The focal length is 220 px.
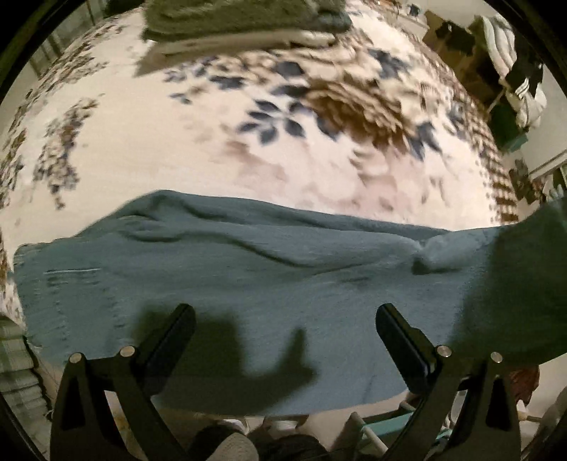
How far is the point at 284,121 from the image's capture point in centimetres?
20.8

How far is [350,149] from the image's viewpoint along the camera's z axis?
21.0 cm

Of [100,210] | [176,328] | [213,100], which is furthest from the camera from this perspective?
[213,100]

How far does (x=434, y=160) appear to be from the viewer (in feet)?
0.729

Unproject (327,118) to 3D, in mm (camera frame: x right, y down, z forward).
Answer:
(48, -138, 215)

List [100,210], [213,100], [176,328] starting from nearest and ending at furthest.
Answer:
1. [176,328]
2. [100,210]
3. [213,100]

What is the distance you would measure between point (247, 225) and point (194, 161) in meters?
0.087

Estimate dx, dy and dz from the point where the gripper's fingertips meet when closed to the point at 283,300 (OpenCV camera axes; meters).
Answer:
(-0.001, 0.014, 0.042)

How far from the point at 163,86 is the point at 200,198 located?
198 millimetres

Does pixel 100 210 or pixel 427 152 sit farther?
pixel 427 152

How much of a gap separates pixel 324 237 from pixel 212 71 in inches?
10.39

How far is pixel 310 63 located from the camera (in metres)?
0.229

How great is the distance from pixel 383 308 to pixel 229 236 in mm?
126

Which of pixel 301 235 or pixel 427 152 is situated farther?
pixel 427 152

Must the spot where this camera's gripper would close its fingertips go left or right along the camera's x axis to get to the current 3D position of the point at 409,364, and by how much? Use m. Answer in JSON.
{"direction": "right", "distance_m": 0.051}

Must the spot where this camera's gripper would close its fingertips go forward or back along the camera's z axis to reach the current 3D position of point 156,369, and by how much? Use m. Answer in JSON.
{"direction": "back", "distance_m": 0.069}

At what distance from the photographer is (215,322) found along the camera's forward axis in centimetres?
16.4

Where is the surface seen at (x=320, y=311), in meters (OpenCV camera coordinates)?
(0.029, 0.060, 0.174)

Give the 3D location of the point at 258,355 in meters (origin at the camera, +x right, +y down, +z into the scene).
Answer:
(-0.023, 0.097, 0.163)

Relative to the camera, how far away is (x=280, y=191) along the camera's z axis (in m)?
0.193

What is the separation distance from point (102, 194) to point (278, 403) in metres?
0.279

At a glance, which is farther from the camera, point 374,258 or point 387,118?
point 387,118

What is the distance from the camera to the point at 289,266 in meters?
0.176

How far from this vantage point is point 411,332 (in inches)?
2.98

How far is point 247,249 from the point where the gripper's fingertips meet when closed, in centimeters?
6.0

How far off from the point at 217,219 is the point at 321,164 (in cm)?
11.2

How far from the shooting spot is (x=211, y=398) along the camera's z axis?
0.149m
